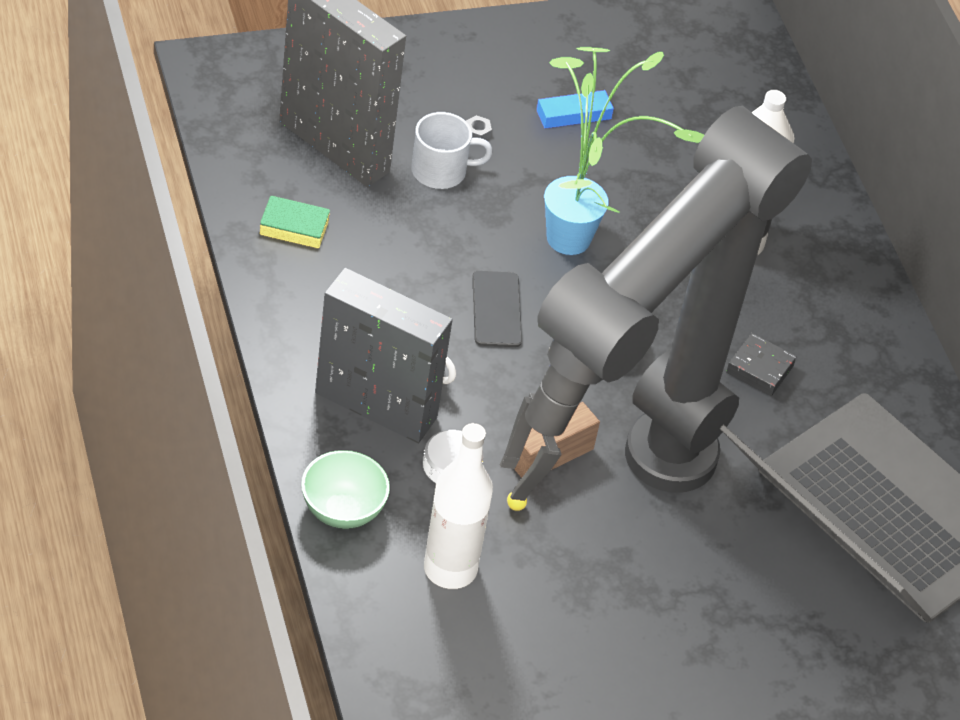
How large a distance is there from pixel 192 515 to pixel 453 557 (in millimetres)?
364

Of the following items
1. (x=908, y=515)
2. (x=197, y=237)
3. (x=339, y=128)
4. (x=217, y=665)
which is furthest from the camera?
(x=197, y=237)

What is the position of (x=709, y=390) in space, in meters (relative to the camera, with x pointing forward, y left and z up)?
(3.700, -0.321, -0.043)

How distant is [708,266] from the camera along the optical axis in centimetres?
351.6

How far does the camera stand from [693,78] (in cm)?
439.8

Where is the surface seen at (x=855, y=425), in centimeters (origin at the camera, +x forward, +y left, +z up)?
(393.1, -55.9, -9.7)

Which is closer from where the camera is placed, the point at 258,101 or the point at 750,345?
the point at 750,345

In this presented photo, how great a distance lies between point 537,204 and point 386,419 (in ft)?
1.725

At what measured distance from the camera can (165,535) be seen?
3938 millimetres

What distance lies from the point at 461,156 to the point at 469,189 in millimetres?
67

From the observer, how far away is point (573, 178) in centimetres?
409.1

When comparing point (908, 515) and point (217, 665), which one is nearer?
point (217, 665)

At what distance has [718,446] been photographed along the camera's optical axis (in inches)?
151.46

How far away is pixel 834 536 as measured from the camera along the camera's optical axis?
372.2 cm

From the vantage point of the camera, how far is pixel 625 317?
10.681 ft

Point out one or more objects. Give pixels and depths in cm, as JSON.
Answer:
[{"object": "bottle", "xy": [459, 515], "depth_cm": 354.5}, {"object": "sponge", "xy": [294, 221], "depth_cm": 405.2}]

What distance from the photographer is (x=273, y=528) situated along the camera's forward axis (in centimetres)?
480.1

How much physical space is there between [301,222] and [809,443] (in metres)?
0.844
